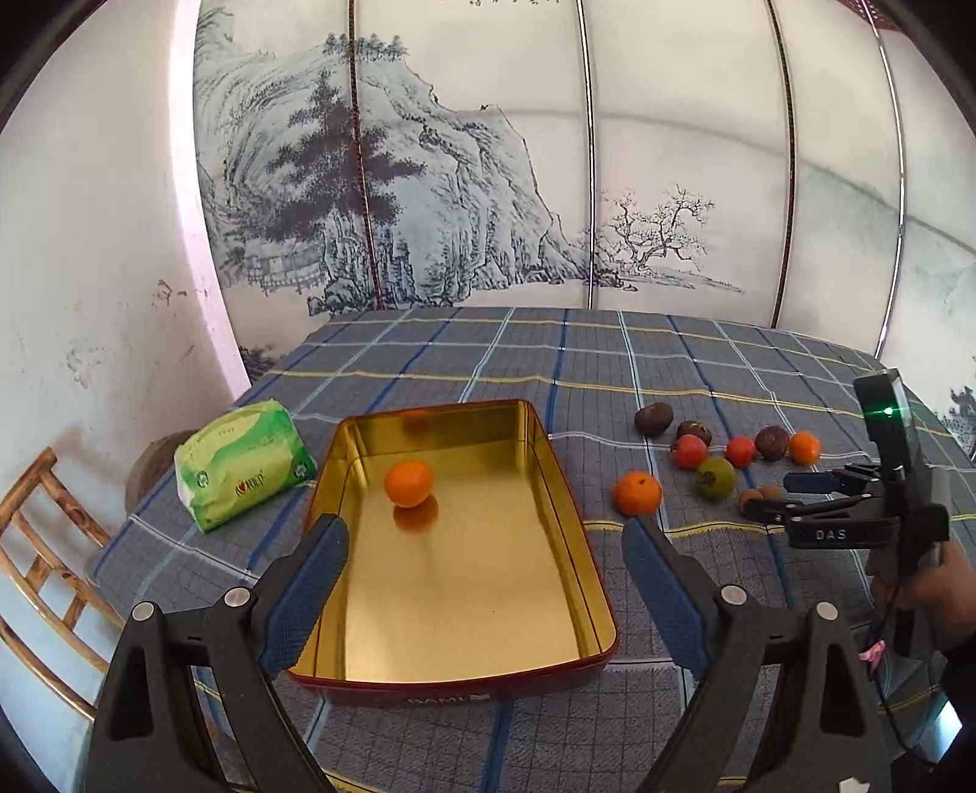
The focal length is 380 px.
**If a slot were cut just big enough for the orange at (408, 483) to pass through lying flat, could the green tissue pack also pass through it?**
no

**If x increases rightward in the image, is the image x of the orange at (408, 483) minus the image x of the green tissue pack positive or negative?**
positive

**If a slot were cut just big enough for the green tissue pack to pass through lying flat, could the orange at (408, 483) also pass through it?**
yes

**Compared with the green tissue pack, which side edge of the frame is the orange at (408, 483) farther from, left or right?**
left

